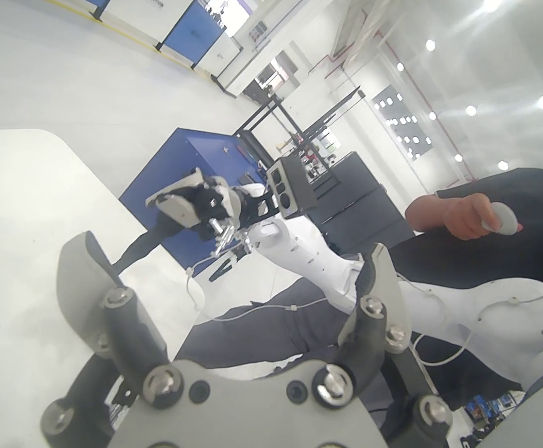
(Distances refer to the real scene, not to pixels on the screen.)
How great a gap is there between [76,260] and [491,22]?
262.76 inches

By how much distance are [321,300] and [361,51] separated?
26.341 feet

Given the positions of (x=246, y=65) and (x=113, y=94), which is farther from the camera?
(x=246, y=65)

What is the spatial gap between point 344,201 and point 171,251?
4318mm

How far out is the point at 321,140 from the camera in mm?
6126

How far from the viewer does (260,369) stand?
1.50m

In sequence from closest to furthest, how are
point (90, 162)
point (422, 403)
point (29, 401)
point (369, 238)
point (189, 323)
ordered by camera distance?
point (422, 403)
point (29, 401)
point (189, 323)
point (90, 162)
point (369, 238)

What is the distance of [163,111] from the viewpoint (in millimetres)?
2745

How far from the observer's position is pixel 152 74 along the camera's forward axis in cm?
316.7

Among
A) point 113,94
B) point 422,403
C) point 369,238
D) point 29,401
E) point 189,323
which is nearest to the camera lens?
point 422,403

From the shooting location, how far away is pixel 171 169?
2.463 ft

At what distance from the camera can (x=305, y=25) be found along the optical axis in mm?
5497

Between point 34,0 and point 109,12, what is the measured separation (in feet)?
3.65

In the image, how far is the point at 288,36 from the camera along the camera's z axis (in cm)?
557.2

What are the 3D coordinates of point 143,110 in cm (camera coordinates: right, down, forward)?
(-133.0, -118.8, 237.2)

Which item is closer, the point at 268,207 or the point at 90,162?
the point at 268,207

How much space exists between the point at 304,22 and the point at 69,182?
682.2 cm

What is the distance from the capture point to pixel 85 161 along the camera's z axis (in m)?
1.38

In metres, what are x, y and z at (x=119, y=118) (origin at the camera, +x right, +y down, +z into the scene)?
(-1.319, -0.921, 1.949)

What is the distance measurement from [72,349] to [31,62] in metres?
2.25

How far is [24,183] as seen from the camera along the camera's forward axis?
1.332 ft

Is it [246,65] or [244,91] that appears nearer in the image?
[246,65]

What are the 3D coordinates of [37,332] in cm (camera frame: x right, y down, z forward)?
(-34.5, 16.1, 30.3)
